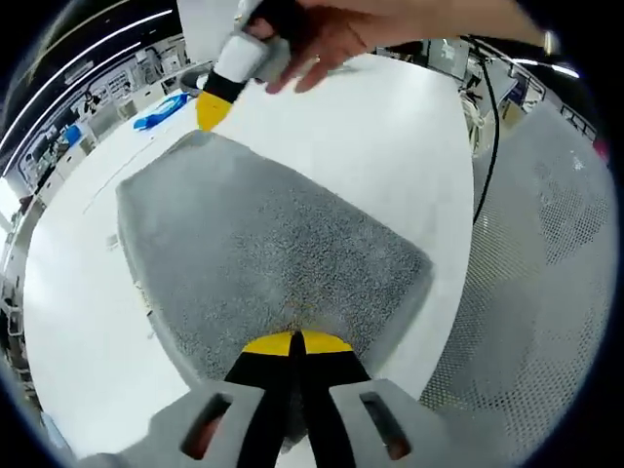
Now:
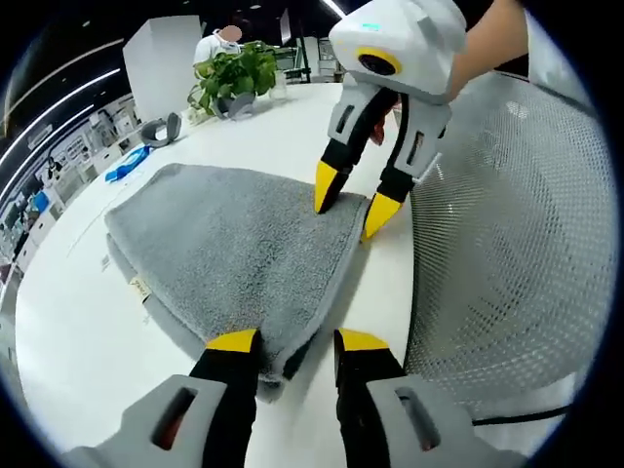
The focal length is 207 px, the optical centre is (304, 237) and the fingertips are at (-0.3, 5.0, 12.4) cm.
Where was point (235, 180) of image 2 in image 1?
[265, 174]
